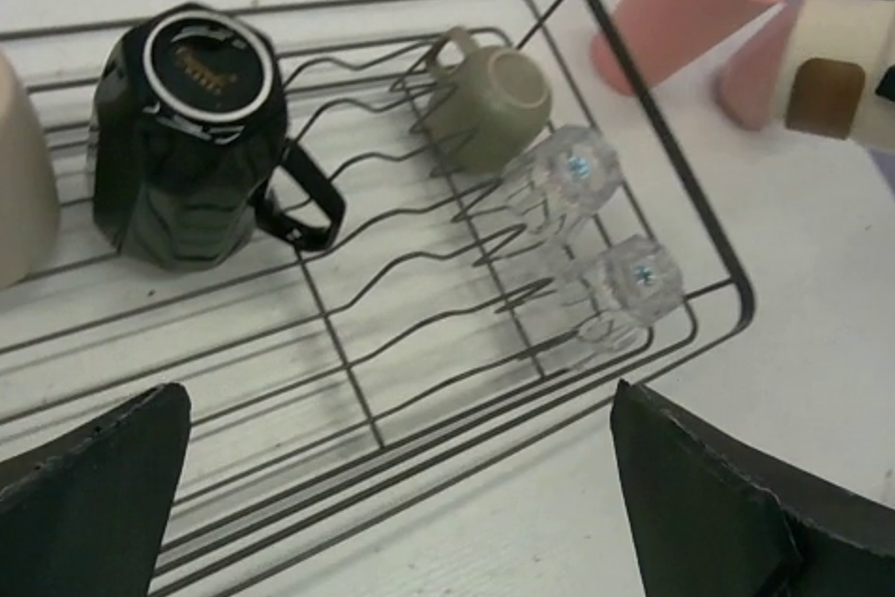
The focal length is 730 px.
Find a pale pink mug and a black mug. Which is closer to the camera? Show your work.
Pale pink mug: pixel (691, 6), depth ~ 47.1 cm
Black mug: pixel (190, 141), depth ~ 26.5 cm
Comparison: 26.5 < 47.1
Closer: black mug
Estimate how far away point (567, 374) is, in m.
0.462
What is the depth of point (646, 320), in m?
0.381
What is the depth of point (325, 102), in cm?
45.4
